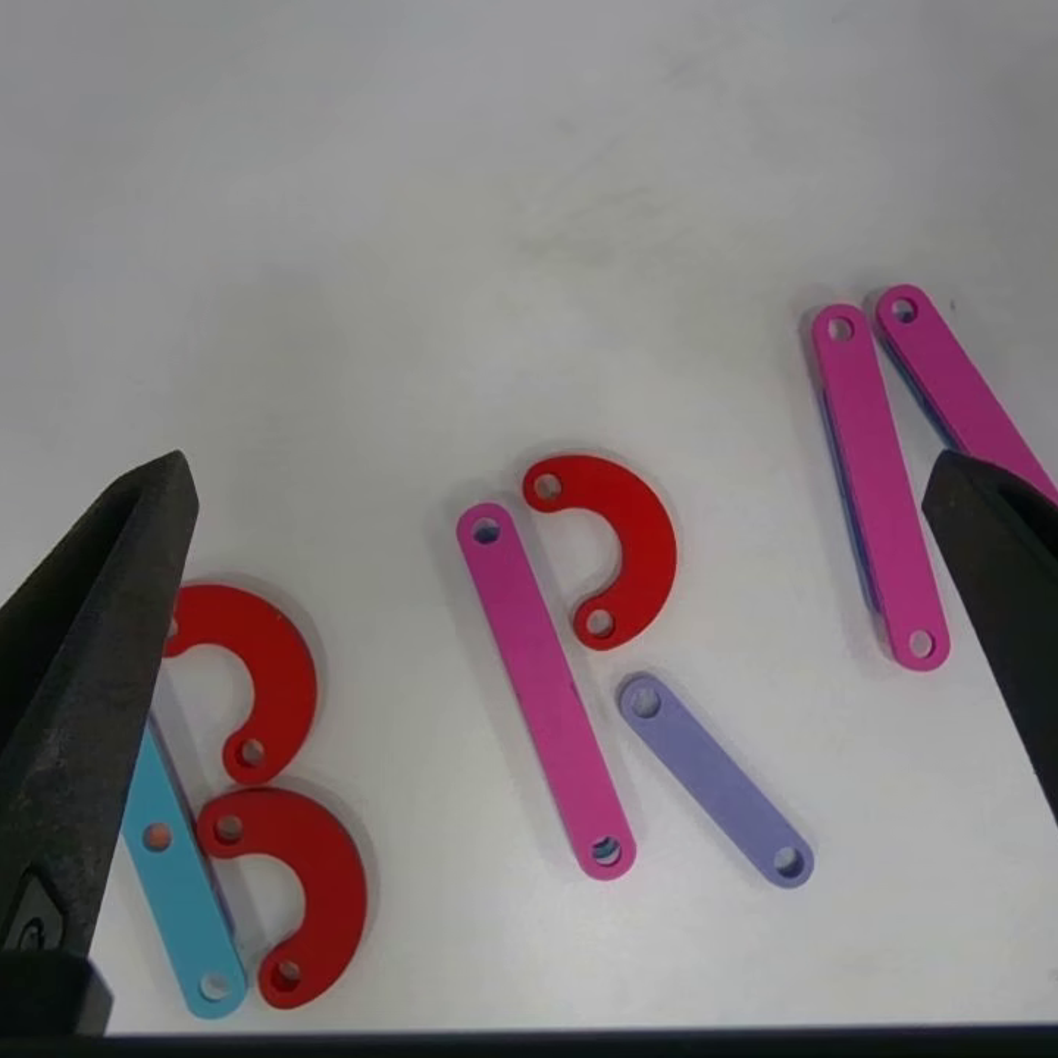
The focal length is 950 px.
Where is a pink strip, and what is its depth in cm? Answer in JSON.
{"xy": [578, 776], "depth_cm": 31.2}
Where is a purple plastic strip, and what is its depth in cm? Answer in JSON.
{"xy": [661, 722], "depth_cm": 32.1}
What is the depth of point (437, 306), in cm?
34.1
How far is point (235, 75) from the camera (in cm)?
35.1
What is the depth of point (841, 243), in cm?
34.9
